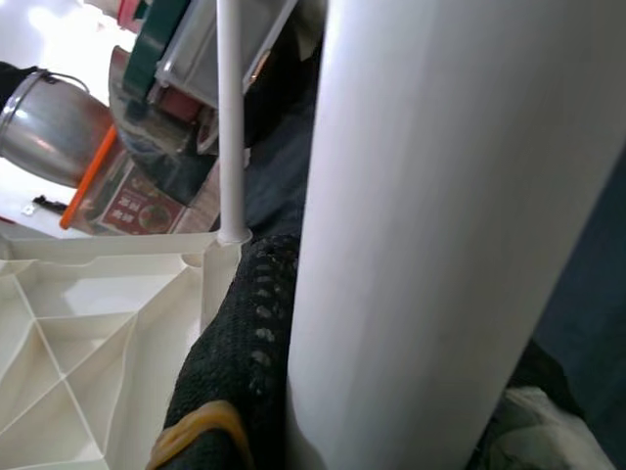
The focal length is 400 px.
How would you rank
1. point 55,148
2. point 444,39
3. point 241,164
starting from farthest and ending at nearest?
point 55,148, point 241,164, point 444,39

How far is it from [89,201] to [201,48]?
60.7cm

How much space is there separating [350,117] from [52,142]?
123.1cm

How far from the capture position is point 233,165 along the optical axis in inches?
20.46

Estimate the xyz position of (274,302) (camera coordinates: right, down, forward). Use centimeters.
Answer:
(-0.7, 1.2, 6.5)

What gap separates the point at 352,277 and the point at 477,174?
0.91 inches

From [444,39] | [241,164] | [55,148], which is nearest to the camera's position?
[444,39]

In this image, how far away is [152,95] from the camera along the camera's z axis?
822 mm

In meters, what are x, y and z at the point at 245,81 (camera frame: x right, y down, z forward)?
(-0.123, -0.270, 0.716)

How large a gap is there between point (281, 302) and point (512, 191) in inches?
1.52

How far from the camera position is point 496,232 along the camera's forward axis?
0.175 feet

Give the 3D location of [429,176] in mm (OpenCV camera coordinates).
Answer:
(16, -7, 53)

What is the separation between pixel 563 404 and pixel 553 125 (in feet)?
0.153

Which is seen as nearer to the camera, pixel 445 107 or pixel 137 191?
pixel 445 107

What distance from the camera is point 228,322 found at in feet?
0.203

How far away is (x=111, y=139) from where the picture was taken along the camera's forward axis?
1.024m

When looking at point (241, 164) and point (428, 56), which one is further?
point (241, 164)

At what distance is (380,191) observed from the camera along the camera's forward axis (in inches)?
2.20

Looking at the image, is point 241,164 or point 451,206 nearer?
point 451,206

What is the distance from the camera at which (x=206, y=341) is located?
0.061 meters

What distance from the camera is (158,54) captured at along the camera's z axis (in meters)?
0.702

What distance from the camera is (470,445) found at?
6.4cm

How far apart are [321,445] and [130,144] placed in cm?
113.2
